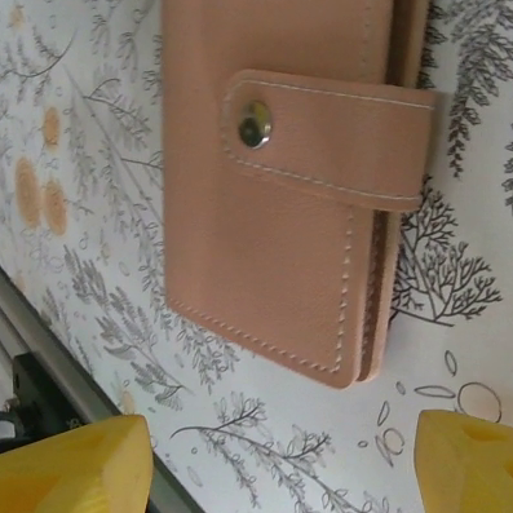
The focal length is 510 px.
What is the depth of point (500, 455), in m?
0.072
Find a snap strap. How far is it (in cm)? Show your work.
Pixel: (326, 144)
Endpoints: (318, 196), (334, 82)
Apparent size = √((334 − 318)² + (196 − 82)²) = 115 px
True size ≈ 2.2 cm
Depth = focal length × true size / apparent size = 510 × 2.2 / 115 = 9.8 cm
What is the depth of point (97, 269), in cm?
22.5
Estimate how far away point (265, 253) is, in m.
0.117
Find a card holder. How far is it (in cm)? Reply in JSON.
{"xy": [274, 195], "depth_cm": 11.2}
